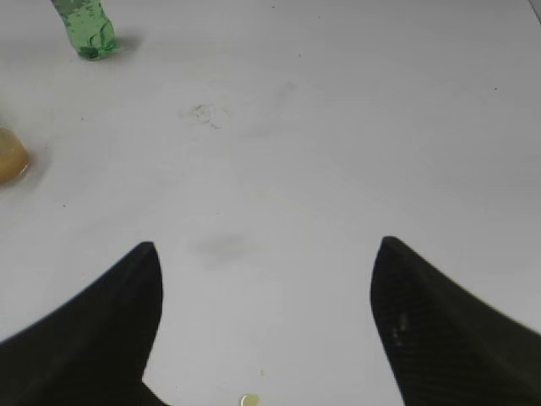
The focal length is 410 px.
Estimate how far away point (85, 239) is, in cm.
39.1
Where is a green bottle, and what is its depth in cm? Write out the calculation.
Location: (89, 27)
Edges: (67, 33), (106, 15)
Span in the image = √((106 - 67)² + (33 - 15)²) = 43 px
Actual span ≈ 5.5 cm
Depth = focal length · actual span / span in the image = 410 · 5.5 / 43 = 52.4 cm
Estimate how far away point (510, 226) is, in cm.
37.0
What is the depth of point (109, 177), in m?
0.44
